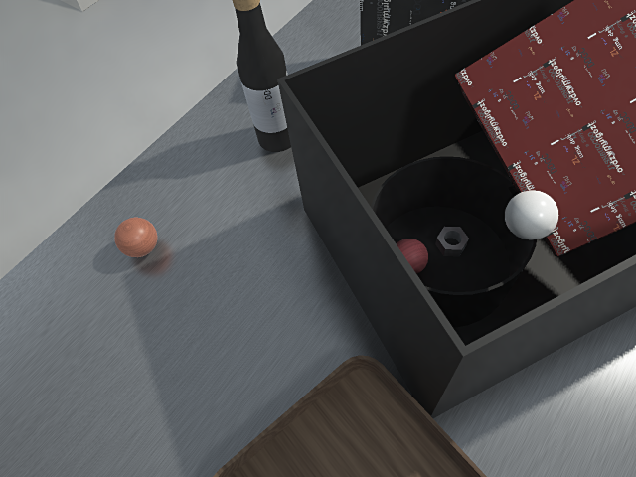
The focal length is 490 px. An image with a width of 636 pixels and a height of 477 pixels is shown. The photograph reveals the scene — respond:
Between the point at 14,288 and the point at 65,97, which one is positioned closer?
the point at 14,288

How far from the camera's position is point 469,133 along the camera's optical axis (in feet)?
2.217

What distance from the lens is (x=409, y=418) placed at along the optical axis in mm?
499

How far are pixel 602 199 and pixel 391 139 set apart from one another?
0.843 ft

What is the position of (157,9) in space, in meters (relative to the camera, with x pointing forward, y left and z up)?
(2.043, 0.672, 0.960)

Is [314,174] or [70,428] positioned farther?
[70,428]

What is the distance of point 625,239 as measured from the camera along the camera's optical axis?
22.81 inches

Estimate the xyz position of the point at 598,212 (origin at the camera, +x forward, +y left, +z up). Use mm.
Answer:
(420, -242, 23)

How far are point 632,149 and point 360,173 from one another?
30.4 cm

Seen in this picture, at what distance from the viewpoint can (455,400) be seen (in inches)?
18.46

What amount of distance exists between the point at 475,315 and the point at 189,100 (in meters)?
1.488

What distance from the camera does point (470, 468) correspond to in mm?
447

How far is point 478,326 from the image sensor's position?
0.542 meters

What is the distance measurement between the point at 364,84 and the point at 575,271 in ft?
1.064

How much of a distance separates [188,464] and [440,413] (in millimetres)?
263

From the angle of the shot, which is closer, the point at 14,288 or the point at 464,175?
the point at 464,175

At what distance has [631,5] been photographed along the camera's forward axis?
0.416 m

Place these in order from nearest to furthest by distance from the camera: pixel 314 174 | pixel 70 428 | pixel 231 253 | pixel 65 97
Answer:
pixel 314 174
pixel 70 428
pixel 231 253
pixel 65 97

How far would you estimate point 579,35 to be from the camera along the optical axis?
43.1 centimetres

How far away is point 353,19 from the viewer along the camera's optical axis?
842 millimetres

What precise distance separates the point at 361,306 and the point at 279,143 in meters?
0.267

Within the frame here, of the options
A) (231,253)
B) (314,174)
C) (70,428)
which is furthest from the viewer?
(231,253)

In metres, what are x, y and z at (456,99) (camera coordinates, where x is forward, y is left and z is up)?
(0.602, -0.171, 0.171)
